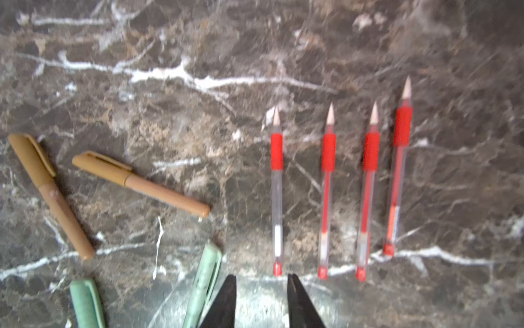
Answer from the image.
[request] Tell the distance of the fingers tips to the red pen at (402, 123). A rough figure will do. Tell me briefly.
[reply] Close to 15 cm.
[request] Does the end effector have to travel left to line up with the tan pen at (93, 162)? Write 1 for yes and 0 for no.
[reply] 1
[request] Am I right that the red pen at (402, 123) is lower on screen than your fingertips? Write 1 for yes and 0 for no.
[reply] 0.
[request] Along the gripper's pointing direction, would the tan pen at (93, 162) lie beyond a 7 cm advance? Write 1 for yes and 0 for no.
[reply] 1
